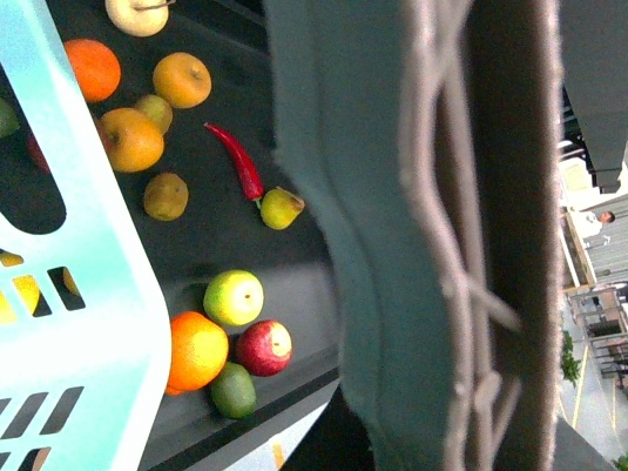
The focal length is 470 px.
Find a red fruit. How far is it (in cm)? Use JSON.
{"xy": [264, 345], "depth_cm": 65.1}
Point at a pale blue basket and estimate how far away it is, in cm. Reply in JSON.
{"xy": [106, 349], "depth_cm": 22.6}
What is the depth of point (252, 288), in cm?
66.2
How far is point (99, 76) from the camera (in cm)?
54.6
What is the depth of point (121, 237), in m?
0.209
